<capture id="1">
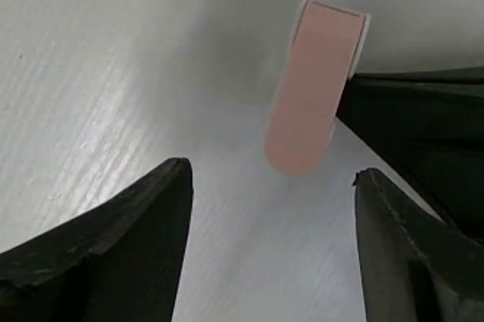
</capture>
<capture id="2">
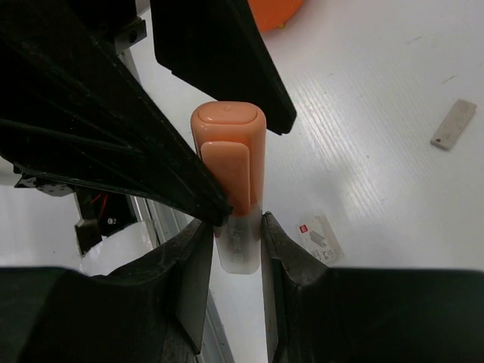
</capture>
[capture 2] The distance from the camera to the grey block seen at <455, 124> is 321 mm.
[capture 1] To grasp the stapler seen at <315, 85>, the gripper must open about 22 mm.
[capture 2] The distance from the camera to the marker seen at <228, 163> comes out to 96 mm.
